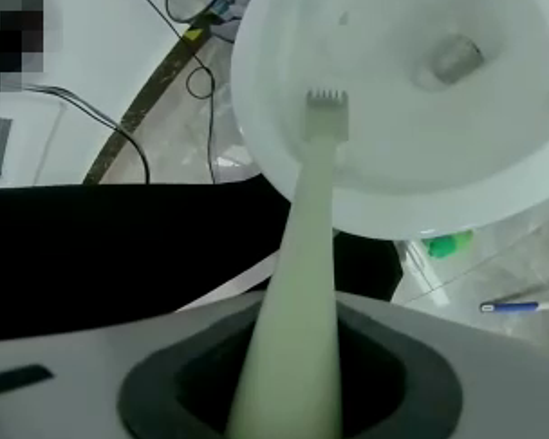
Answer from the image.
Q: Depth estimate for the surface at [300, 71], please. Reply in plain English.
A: Measured from the camera, the surface at [300, 71] is 0.321 meters away.
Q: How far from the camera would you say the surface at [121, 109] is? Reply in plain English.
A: In camera coordinates, the surface at [121, 109] has a depth of 0.956 meters.
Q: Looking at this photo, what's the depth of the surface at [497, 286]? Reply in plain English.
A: The z-distance from the camera to the surface at [497, 286] is 0.502 meters.
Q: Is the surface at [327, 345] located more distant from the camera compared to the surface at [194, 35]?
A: No.
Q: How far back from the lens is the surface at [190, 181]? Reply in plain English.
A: The surface at [190, 181] sits 0.957 meters from the camera.
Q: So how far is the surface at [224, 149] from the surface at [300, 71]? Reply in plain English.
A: Taking depth into account, the surface at [224, 149] and the surface at [300, 71] are 0.570 meters apart.
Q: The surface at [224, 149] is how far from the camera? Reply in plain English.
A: The estimated depth of the surface at [224, 149] from the camera is 0.857 meters.
